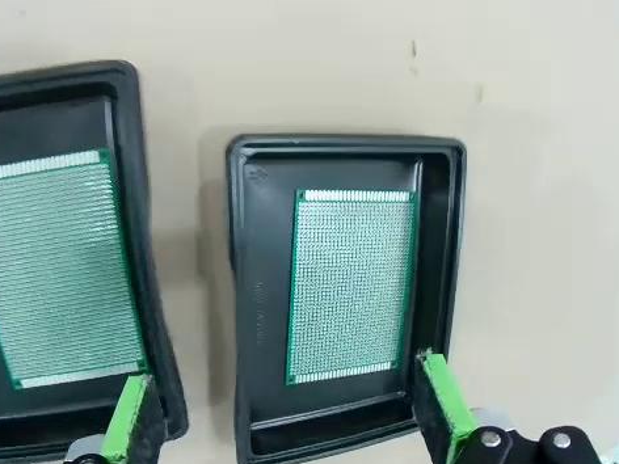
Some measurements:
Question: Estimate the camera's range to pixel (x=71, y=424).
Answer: I'd say 22.3cm.

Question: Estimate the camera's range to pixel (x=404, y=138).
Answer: I'd say 24.9cm.

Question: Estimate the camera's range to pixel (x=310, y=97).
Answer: I'd say 25.0cm.

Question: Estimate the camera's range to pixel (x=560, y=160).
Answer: I'd say 34.0cm.

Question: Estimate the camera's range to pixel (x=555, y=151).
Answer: I'd say 33.5cm.

